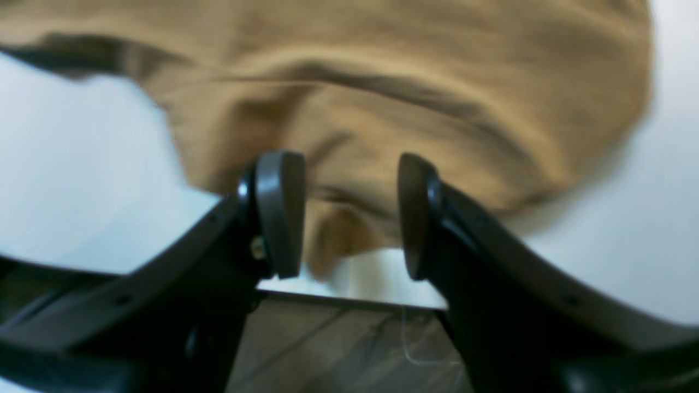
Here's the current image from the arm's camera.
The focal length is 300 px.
What depth would a depth sensor at the camera report for the spot at pixel [169, 68]?
The spot at pixel [169, 68] appears at a camera distance of 11.8 cm.
Give me the range from the camera to the spot at pixel [644, 182].
The distance from the camera to the spot at pixel [644, 182] is 16.0 cm.
Give me the direct distance from the spot at pixel [342, 102] to the spot at pixel [155, 114].
From the spot at pixel [342, 102] to the spot at pixel [155, 114] it is 8.2 cm.
Give the depth of the spot at pixel [414, 138] relative to the camera.
The z-distance from the camera to the spot at pixel [414, 138] is 12.8 cm.
How much distance lies between the spot at pixel [644, 182] and the spot at pixel [414, 138], point to point?
The distance separating the spot at pixel [644, 182] and the spot at pixel [414, 138] is roughly 13.7 cm.
What distance separates the spot at pixel [543, 208] from the spot at pixel [532, 37]?
The distance separating the spot at pixel [543, 208] and the spot at pixel [532, 37] is roughly 8.5 cm.
